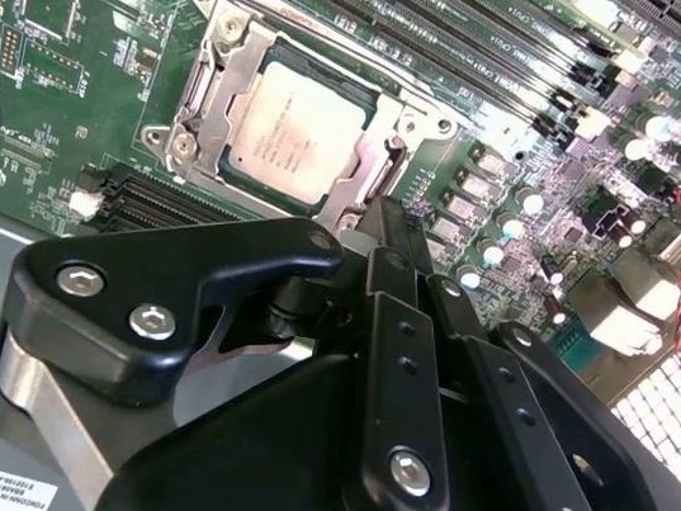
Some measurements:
farther item, the point at [355, 510] vs the point at [624, 251]:
the point at [624, 251]
estimated 3D distance, the point at [77, 94] to the point at [334, 88]:
9.4 cm
lens-to-point at [334, 88] distance:
17.6 cm
